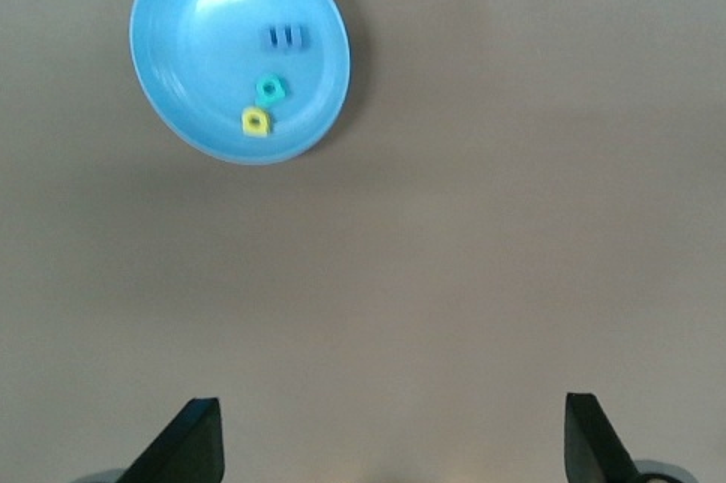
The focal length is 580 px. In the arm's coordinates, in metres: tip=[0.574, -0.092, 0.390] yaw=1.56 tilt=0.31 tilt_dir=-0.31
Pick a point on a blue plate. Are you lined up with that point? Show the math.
Blue plate: pixel (237, 33)
Going straight down, the gripper lands at: (462, 91)
Error right in the picture ≈ -0.203 m
Error up in the picture ≈ 0.054 m
Picture right, in the arm's axes = (cos(yaw), sin(yaw)) = (cos(1.56), sin(1.56)) = (0.011, 1.000)
Picture up, in the arm's axes = (-sin(yaw), cos(yaw)) = (-1.000, 0.011)
Move = error right × picture right + error up × picture up = -0.203 × (0.011, 1.000) + 0.054 × (-1.000, 0.011) = (-0.056, -0.202) m
Target = tip + move = (0.574, -0.092) + (-0.056, -0.202) = (0.518, -0.294) m
Distance to move = √((-0.056)² + (-0.202)²) = 0.210 m
Lined up (within 0.02 m)? 0.210 ≥ 0.02, so no
